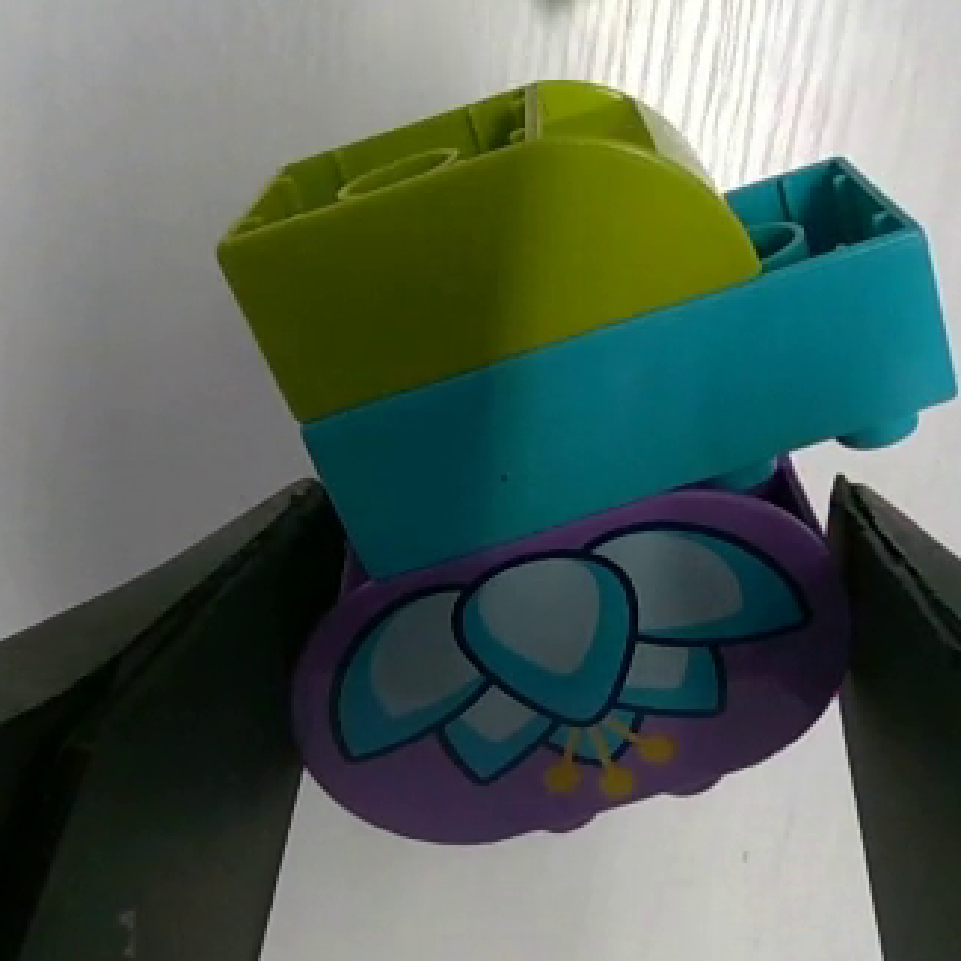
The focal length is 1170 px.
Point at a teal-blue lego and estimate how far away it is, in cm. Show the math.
Pixel: (814, 351)
Endpoints: (313, 458), (931, 281)
Apparent size = sqrt((931 - 313)**2 + (458 - 281)**2) = 643 px
Physical size ~ 6.2 cm
Distance = focal length * physical size / apparent size = 1170 * 6.2 / 643 = 11.3 cm
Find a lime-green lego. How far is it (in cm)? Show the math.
Pixel: (544, 215)
Endpoints: (245, 310), (697, 163)
Apparent size = sqrt((697 - 245)**2 + (310 - 163)**2) = 475 px
Physical size ~ 4.4 cm
Distance = focal length * physical size / apparent size = 1170 * 4.4 / 475 = 10.8 cm
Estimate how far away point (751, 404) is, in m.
0.113
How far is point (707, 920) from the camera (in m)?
0.292
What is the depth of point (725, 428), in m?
0.114
